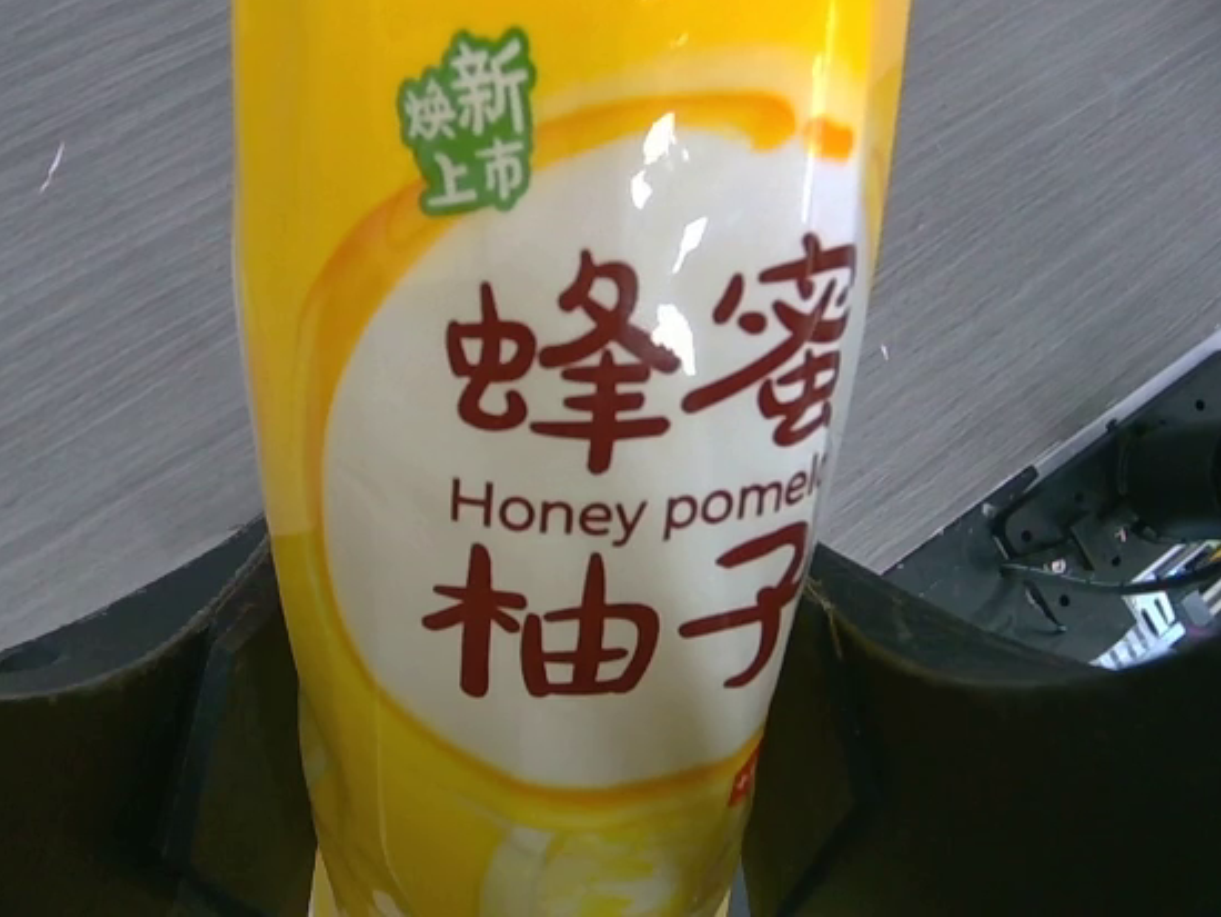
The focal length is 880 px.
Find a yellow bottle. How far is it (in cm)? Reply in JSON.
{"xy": [569, 96], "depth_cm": 6.5}
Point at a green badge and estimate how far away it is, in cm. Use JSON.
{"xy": [465, 116], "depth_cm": 6.6}
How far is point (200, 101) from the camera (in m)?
0.410
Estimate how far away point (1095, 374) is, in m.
0.493
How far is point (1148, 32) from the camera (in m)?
0.531
